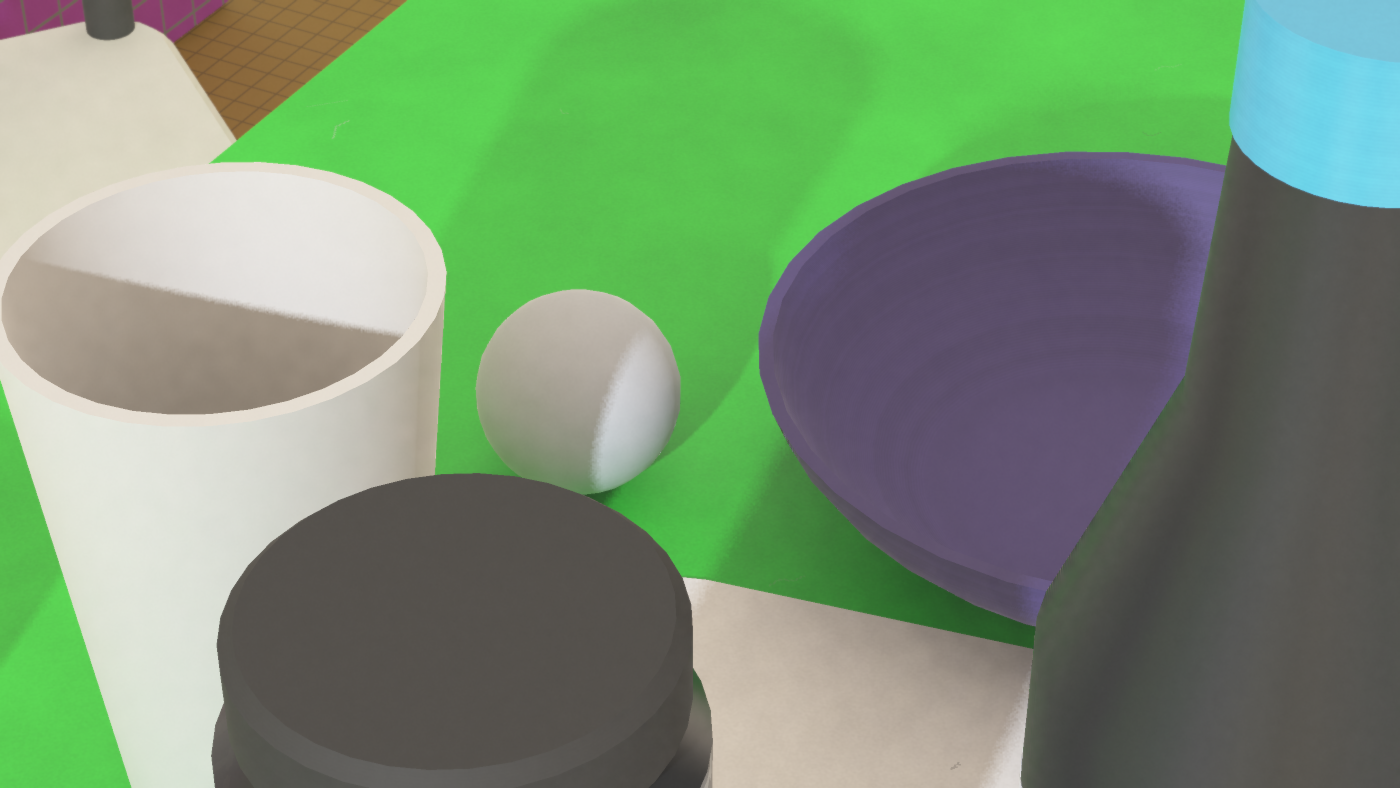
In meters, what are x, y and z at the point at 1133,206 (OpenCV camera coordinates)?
(0.097, -0.042, 0.619)

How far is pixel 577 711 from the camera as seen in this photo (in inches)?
12.49

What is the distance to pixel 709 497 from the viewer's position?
0.583 m

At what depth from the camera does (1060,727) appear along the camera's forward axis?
1.093 ft

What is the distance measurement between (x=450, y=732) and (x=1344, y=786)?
0.335 ft

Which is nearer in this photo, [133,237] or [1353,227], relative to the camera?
[1353,227]

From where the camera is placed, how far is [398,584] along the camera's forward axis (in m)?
0.335

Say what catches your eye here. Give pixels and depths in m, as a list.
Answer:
- cup (209, 338): 0.492 m

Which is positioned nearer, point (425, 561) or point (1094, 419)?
point (425, 561)

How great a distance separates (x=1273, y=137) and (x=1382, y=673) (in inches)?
2.60

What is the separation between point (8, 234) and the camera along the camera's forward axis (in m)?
1.437

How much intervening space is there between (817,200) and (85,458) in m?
0.280

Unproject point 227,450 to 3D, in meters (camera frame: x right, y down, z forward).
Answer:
(-0.072, 0.009, 0.424)

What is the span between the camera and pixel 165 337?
48.9 centimetres

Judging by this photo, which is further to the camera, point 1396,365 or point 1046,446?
point 1046,446

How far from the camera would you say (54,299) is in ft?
1.532

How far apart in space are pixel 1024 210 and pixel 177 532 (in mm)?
248

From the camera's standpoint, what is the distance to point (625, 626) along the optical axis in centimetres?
32.9
